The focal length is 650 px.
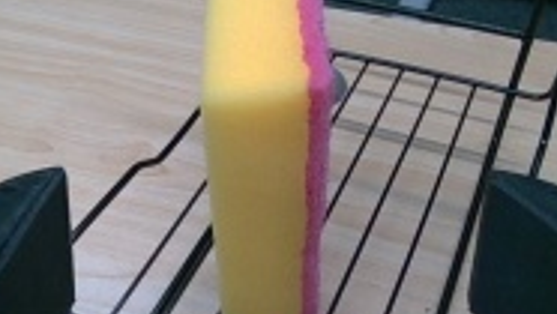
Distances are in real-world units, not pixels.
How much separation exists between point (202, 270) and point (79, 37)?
212 mm

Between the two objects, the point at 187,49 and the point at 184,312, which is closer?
the point at 184,312

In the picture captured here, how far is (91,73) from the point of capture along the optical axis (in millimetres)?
392

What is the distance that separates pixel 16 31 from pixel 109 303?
0.792 ft

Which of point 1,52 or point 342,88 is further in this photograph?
point 1,52

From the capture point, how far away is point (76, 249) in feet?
0.960

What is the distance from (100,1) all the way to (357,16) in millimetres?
179

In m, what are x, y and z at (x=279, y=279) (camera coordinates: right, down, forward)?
(0.000, 0.036, 0.190)

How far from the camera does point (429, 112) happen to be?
35.8cm

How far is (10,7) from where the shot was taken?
452mm

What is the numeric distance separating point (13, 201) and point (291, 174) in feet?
0.282

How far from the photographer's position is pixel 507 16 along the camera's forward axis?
1.568m

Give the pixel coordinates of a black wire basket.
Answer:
(468, 282)

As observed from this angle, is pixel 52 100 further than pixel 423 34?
No

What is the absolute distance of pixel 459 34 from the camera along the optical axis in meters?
0.415

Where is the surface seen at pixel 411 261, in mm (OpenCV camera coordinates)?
(57, 46, 286)

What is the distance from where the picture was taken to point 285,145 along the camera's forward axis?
0.504 ft

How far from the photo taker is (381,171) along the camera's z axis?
1.069ft
